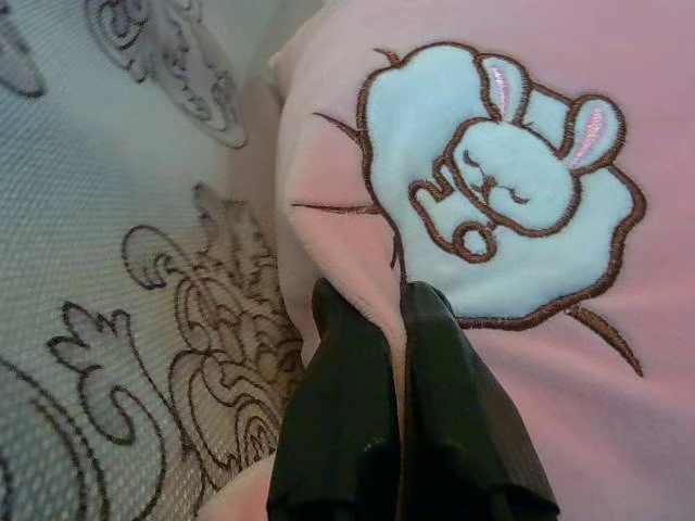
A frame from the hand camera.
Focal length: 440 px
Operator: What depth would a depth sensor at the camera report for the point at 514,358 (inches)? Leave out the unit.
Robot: 3.8
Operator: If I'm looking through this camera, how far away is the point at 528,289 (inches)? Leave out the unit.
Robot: 4.0
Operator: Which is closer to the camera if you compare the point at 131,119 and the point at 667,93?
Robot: point at 667,93
